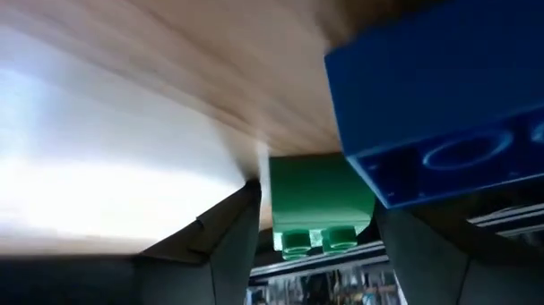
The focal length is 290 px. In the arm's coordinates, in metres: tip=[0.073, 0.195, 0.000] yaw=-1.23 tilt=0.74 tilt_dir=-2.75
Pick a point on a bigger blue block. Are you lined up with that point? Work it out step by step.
Bigger blue block: pixel (457, 117)
Where the gripper would land if it went straight down: (316, 196)
Error right in the picture ≈ 0.013 m
Error up in the picture ≈ 0.071 m
Picture right, in the arm's axes = (cos(yaw), sin(yaw)) = (cos(-1.23), sin(-1.23)) = (0.334, -0.942)
Picture up, in the arm's axes = (-sin(yaw), cos(yaw)) = (0.942, 0.334)
Move = error right · picture right + error up · picture up = 0.013 · (0.334, -0.942) + 0.071 · (0.942, 0.334) = (0.071, 0.011) m
Target = tip + move = (0.073, 0.195) + (0.071, 0.011) = (0.144, 0.206) m
Distance to move = √(0.071² + 0.011²) = 0.072 m
Lined up (within 0.02 m)? 0.072 ≥ 0.02, so no
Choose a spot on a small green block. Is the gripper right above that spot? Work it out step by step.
Small green block: pixel (318, 202)
Where the gripper would land if it went straight down: (316, 196)
Error right in the picture ≈ -0.002 m
Error up in the picture ≈ 0.021 m, ignoring height (the point only appears below the landing spot because of the viewpoint)
Picture right, in the arm's axes = (cos(yaw), sin(yaw)) = (cos(-1.23), sin(-1.23)) = (0.334, -0.942)
Picture up, in the arm's axes = (-sin(yaw), cos(yaw)) = (0.942, 0.334)
Move = error right · picture right + error up · picture up = -0.002 · (0.334, -0.942) + 0.021 · (0.942, 0.334) = (0.019, 0.009) m
Target = tip + move = (0.073, 0.195) + (0.019, 0.009) = (0.092, 0.204) m
Distance to move = √(0.019² + 0.009²) = 0.021 m
Lined up (within 0.02 m)? 0.021 ≥ 0.02, so no
